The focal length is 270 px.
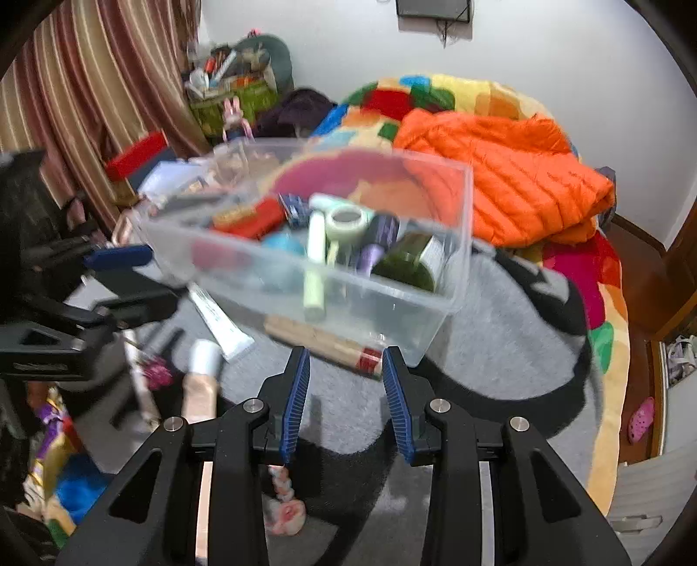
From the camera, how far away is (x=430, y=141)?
459 millimetres

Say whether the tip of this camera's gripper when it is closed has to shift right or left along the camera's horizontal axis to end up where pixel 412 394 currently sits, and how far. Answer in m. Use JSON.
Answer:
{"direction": "right", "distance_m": 0.023}

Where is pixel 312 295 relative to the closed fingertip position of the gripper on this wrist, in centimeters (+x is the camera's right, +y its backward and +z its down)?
(-1.7, -1.6, -3.3)

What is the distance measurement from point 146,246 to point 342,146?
0.197 metres

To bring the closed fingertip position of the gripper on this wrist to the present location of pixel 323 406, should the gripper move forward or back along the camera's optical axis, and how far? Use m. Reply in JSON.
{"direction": "forward", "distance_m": 0.021}

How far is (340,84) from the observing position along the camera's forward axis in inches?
55.01

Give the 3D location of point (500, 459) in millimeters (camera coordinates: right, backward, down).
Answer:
(48, -59, 51)

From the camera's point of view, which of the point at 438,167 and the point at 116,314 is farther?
the point at 438,167

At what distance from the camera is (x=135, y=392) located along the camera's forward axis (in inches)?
5.89

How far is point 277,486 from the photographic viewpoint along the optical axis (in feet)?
0.368

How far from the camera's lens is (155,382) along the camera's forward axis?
15.1 centimetres

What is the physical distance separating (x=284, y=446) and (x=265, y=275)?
10.3 centimetres

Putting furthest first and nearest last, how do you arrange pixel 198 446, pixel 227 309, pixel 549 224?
pixel 549 224
pixel 227 309
pixel 198 446

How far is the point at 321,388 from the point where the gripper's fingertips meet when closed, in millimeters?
41

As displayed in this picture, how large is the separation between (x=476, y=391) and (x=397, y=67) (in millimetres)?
1749

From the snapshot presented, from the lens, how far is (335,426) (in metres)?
0.142

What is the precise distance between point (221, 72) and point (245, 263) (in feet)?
6.371

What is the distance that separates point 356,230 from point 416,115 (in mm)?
568

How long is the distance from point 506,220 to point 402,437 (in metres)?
0.393

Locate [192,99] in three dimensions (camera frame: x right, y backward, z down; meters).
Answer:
(-1.068, -1.342, -1.348)

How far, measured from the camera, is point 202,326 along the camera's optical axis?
0.192 m

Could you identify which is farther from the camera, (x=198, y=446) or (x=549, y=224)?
(x=549, y=224)

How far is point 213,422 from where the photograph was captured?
72 mm

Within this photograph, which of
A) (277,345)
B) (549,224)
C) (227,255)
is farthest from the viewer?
(549,224)

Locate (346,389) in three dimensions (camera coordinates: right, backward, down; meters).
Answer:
(0.003, -0.157, 0.062)

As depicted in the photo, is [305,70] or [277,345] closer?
[277,345]

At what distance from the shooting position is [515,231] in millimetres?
340
